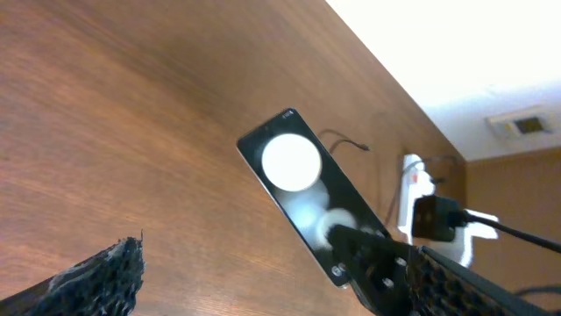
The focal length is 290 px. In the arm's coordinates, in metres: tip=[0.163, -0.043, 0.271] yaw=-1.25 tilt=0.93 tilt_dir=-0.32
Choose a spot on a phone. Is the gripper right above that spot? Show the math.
Phone: at (314, 194)
Spot straight below the gripper: (116, 236)
Offset right in the picture ≈ 0.128 m
Offset up in the picture ≈ 0.043 m
Picture right, in the arm's axes = (cos(yaw), sin(yaw)) = (cos(-1.25), sin(-1.25)) = (0.315, -0.949)
Picture up, in the arm's axes = (-sin(yaw), cos(yaw)) = (0.949, 0.315)
Move = offset right × picture right + offset up × picture up = 0.128 × (0.315, -0.949) + 0.043 × (0.949, 0.315) = (0.081, -0.108) m
New position = tip + move = (0.163, -0.043) + (0.081, -0.108) = (0.244, -0.151) m
Distance to move = √(0.081² + (-0.108)²) = 0.135 m
Lined up (within 0.02 m)? 0.135 ≥ 0.02, so no
